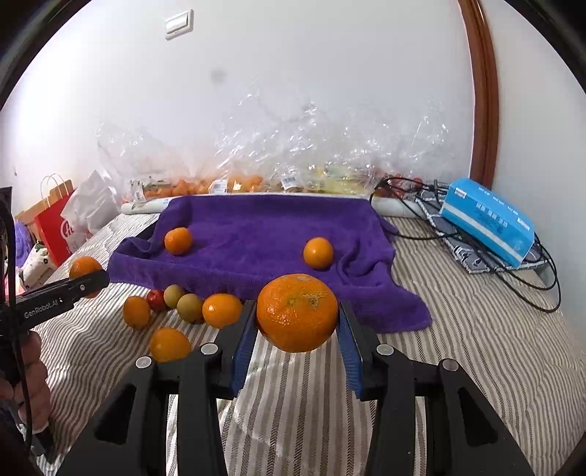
Measured from the camera, what are the coordinates of the blue tissue pack along x right, y up, z backward? Please use cm.
=> [24.4, 6.2, -24.4]
